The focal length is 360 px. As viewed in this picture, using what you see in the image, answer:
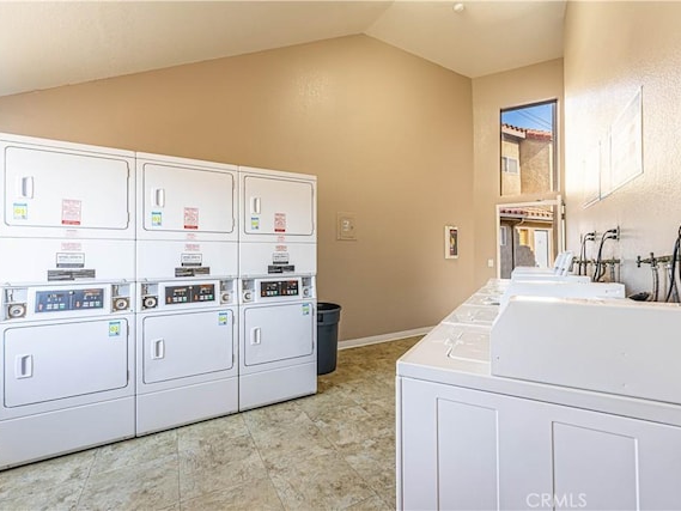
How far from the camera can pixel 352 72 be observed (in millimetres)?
4900

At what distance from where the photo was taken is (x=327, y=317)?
12.1 feet

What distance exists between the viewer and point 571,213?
4804 millimetres

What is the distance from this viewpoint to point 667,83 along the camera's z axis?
1.49m

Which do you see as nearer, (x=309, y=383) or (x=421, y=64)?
(x=309, y=383)

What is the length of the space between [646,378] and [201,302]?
2.63 meters

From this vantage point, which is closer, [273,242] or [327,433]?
[327,433]

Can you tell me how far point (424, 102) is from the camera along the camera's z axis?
18.8 feet

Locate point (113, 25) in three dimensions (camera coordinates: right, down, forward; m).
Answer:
(-1.62, -1.64, 2.59)

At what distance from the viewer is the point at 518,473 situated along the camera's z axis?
3.26ft

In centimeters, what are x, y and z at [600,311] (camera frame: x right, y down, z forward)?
(67, 15, 91)

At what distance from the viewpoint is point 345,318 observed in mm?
4792

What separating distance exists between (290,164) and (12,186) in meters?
2.65

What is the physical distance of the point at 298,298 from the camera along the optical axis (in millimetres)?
3230

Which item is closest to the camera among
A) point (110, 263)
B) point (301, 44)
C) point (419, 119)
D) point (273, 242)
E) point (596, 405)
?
point (596, 405)

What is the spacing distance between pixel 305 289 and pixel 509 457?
8.06 feet

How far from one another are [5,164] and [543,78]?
682cm

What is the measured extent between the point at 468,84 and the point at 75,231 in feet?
20.7

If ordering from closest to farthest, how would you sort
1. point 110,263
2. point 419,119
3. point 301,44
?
point 110,263
point 301,44
point 419,119

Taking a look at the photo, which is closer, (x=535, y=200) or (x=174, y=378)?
(x=174, y=378)

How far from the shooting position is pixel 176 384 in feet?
8.73

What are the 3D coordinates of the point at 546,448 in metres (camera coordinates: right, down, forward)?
(0.56, 0.52, 0.96)

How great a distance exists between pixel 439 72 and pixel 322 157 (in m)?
2.90
